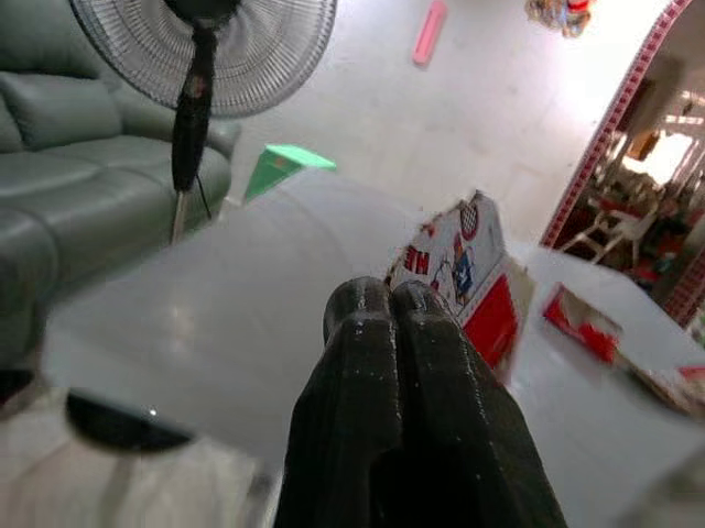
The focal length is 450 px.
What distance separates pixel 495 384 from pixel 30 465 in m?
1.159

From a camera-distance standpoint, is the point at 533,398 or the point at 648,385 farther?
the point at 648,385

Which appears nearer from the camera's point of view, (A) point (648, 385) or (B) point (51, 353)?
(B) point (51, 353)

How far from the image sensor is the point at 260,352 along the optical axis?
13.08 inches

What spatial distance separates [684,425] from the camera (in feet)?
1.436

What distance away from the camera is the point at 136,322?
31.9 centimetres

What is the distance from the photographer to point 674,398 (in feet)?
1.519

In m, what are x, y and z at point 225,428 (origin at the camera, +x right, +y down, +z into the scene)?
(-0.078, 0.100, 0.267)

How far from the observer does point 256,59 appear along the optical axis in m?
0.794

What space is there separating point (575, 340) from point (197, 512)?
2.700 ft

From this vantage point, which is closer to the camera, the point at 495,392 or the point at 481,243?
the point at 495,392

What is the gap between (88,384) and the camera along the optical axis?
0.272m

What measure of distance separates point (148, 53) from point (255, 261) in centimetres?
50.9

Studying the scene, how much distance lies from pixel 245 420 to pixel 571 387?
0.324 meters

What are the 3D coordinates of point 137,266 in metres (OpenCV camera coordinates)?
(-0.189, 0.004, 0.387)

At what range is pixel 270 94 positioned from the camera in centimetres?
79.8

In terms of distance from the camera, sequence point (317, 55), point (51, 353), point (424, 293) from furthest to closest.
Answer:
point (317, 55), point (51, 353), point (424, 293)

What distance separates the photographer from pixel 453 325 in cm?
7.6

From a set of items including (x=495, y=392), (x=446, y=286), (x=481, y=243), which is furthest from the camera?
(x=481, y=243)

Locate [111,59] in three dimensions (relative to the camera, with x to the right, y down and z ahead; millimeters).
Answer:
(-388, -322, 712)

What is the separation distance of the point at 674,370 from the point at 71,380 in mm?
650

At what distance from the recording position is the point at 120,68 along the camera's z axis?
2.375 feet
